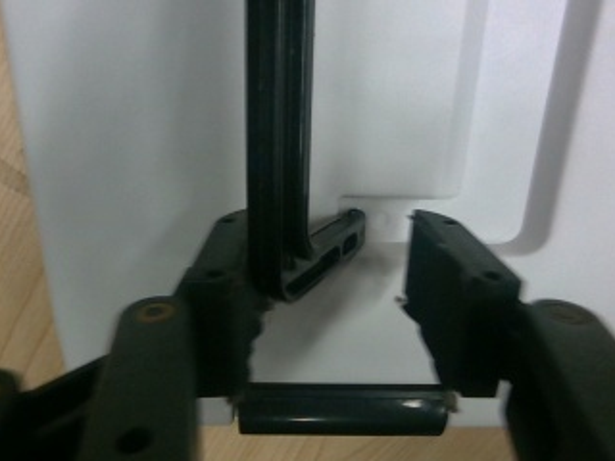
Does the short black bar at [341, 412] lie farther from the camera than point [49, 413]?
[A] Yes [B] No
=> A
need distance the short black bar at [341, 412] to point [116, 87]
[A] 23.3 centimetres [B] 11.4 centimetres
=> B
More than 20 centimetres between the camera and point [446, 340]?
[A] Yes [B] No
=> B
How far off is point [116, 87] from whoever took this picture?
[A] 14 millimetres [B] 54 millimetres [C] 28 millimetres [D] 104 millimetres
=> D
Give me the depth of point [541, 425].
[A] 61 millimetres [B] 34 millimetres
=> A
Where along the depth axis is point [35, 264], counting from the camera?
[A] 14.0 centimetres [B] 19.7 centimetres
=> A
